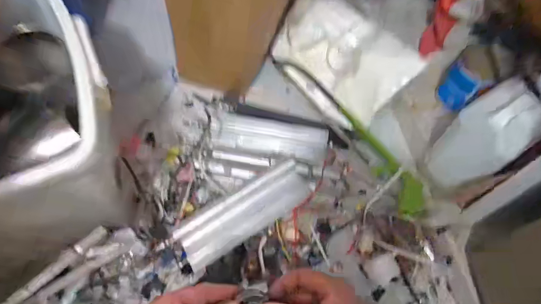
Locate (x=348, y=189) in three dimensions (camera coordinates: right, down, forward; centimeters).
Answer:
(16.1, 7.8, 78.0)

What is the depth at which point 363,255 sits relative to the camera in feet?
2.390

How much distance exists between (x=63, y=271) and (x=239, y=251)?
11.83 inches

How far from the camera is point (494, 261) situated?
0.610 meters

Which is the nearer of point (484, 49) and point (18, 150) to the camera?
point (18, 150)

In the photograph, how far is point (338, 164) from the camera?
79.8cm

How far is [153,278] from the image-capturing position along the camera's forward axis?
28.15 inches

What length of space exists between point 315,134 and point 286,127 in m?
0.066

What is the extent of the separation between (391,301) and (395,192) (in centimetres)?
20.1

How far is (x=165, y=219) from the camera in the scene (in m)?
0.754

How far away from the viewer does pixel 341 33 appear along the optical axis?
3.029ft

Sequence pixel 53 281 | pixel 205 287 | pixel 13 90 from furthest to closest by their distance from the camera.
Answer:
pixel 53 281 > pixel 13 90 > pixel 205 287

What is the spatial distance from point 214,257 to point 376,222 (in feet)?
1.038

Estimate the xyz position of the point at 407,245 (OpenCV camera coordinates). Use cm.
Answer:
(25.4, 17.2, 70.4)

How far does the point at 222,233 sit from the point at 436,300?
409mm

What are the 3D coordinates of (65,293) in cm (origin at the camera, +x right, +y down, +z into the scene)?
(-34.7, 23.9, 65.1)

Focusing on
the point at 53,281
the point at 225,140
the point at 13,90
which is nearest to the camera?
the point at 13,90

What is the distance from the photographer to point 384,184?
76.6 centimetres

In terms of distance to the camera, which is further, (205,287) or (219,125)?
(219,125)

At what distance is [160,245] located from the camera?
675mm

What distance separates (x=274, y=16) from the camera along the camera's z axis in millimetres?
934

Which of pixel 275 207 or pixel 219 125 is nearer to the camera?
pixel 275 207

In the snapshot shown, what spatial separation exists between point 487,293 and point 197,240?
49.8 cm
